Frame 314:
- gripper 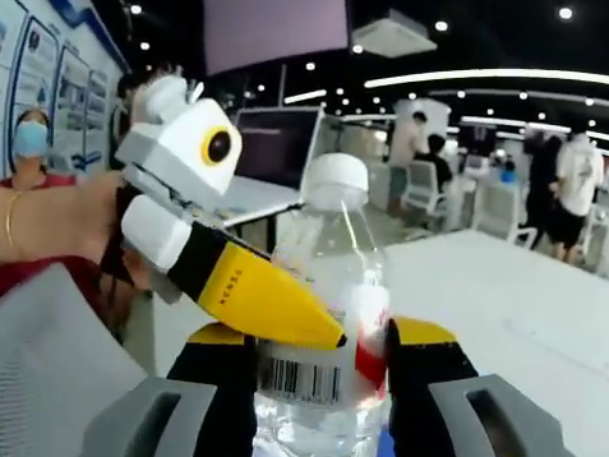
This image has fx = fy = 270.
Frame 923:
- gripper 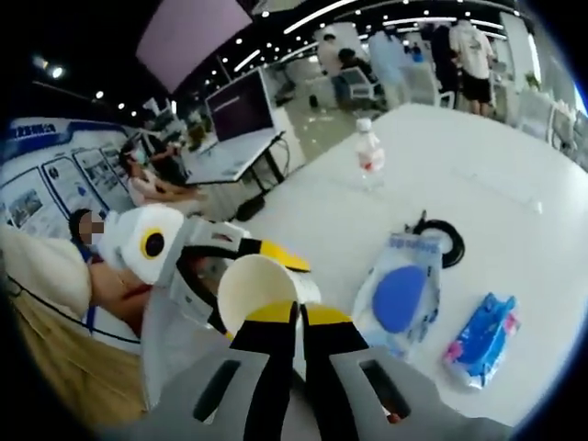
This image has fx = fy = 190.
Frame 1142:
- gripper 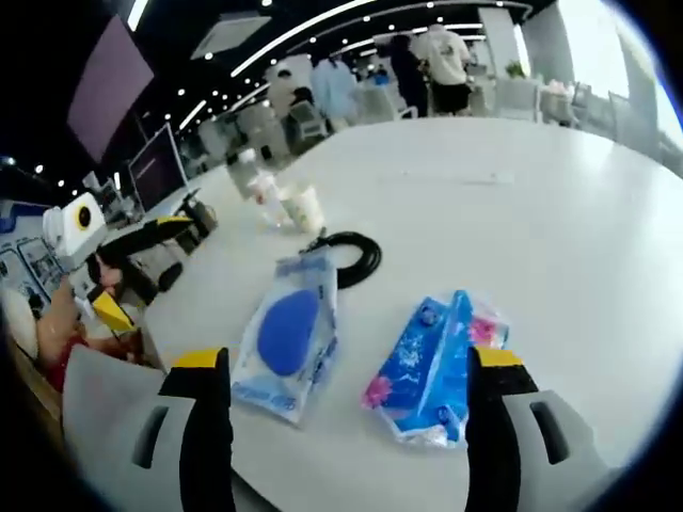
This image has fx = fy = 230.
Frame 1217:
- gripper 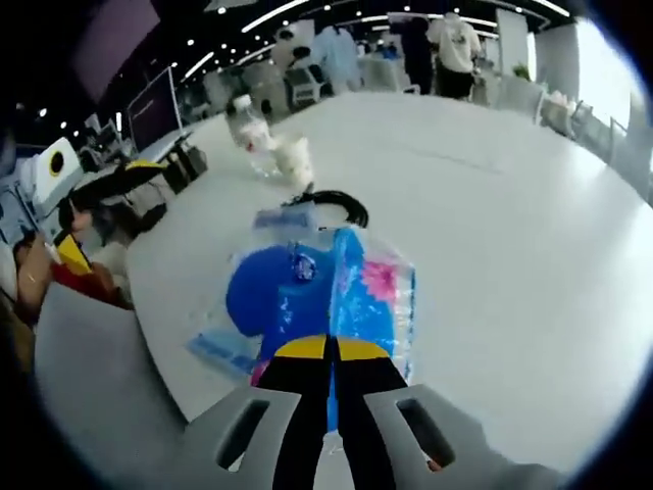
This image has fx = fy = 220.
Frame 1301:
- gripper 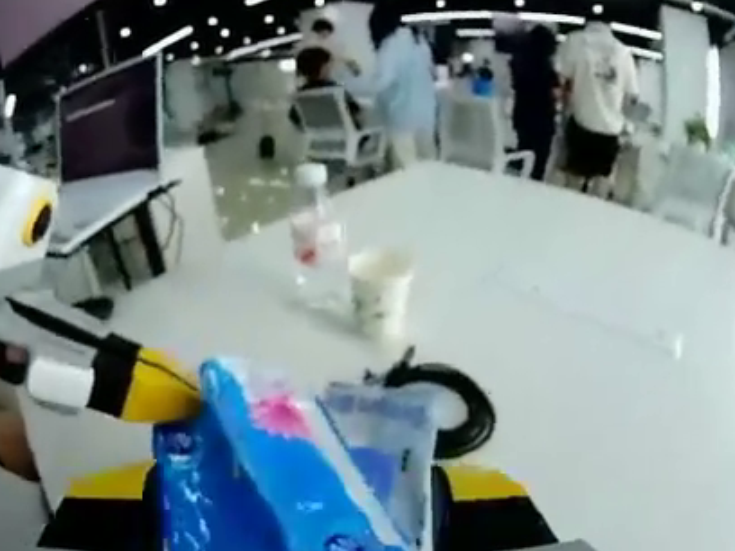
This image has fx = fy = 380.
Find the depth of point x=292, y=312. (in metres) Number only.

0.471

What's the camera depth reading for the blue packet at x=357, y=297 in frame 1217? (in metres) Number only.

0.123

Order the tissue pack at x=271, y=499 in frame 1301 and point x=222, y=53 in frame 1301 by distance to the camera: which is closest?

tissue pack at x=271, y=499 in frame 1301

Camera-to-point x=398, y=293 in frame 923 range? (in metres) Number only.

0.252

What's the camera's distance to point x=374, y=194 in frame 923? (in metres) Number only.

0.444

